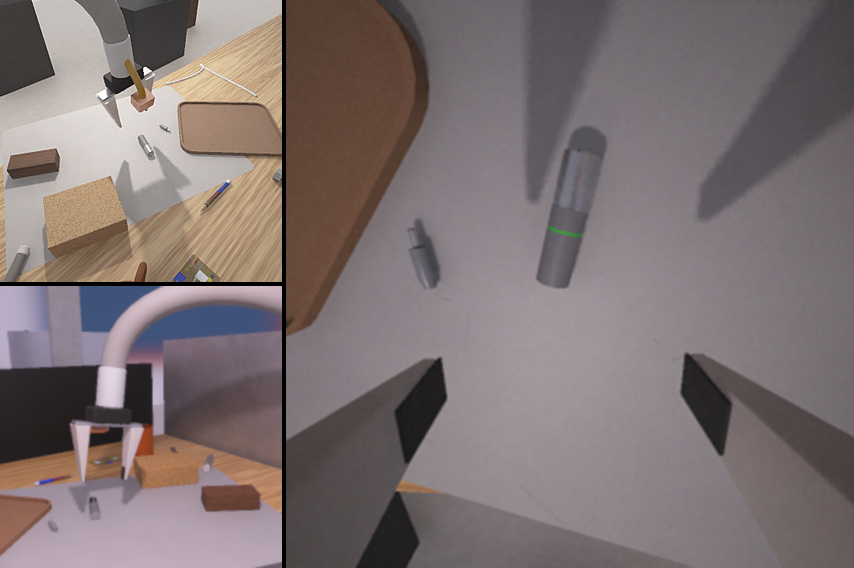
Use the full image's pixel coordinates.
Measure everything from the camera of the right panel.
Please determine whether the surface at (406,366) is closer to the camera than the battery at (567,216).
No.

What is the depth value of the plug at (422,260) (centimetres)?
15.9 centimetres from the camera.

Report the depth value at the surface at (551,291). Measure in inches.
The camera is 6.5 inches from the surface at (551,291).

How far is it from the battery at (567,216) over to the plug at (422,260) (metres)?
0.088 metres

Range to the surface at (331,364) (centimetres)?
About 20.4 centimetres from the camera.

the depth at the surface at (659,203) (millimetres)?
About 143 millimetres from the camera.

